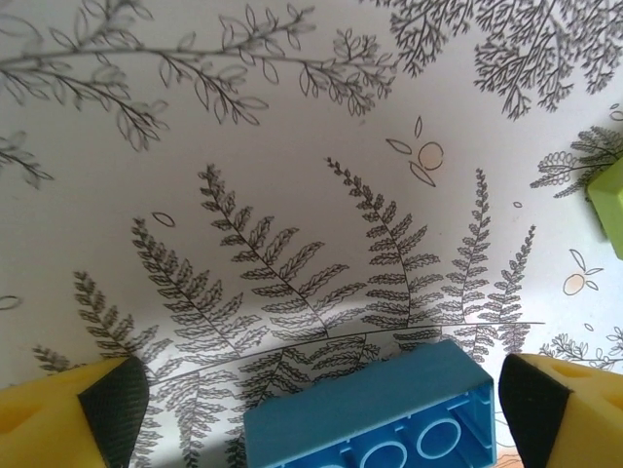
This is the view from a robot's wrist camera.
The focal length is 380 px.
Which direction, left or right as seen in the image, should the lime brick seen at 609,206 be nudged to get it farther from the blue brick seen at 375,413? right
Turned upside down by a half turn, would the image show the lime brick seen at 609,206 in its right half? no
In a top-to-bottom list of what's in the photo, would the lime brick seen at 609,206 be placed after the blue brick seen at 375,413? no
